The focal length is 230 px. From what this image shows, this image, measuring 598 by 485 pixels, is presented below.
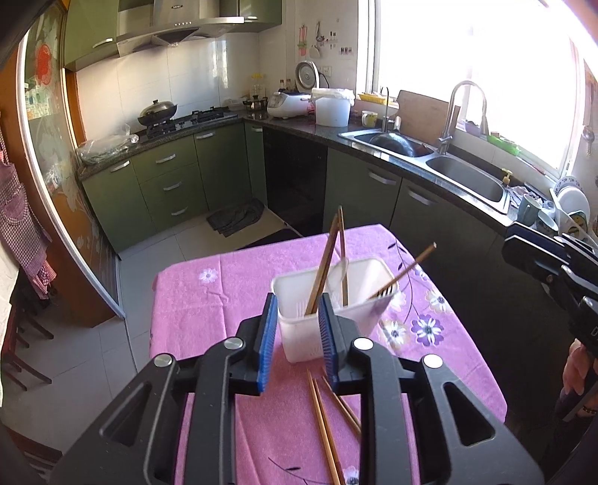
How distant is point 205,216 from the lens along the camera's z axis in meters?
1.868

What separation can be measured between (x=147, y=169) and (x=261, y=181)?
2.863 ft

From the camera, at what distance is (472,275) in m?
0.642

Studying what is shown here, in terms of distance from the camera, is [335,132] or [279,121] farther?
[279,121]

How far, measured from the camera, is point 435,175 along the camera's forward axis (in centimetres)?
69.1

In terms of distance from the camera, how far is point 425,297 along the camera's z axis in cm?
41.9

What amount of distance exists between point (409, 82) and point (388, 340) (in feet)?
4.886

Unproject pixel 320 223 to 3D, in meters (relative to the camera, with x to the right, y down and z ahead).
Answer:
(0.139, -0.122, 1.332)

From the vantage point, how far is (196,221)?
6.055 feet

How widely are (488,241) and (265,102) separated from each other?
187.0cm

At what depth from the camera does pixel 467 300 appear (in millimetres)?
690

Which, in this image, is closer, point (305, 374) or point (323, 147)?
point (305, 374)

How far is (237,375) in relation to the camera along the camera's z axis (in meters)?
0.067

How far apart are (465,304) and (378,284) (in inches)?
28.02

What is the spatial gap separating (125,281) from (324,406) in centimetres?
165.4

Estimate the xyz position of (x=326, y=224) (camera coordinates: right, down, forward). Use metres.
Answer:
(0.168, -0.116, 1.286)

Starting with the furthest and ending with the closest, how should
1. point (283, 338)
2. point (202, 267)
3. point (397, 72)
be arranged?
point (397, 72), point (202, 267), point (283, 338)

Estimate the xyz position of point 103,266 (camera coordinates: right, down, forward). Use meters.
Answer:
(-1.258, 0.144, 1.100)

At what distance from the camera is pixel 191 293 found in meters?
0.432

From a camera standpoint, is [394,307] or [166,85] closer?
[394,307]

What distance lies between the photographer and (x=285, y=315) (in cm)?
28.7

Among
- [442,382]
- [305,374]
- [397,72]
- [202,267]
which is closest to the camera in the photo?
[442,382]

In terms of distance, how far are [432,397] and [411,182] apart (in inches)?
32.29
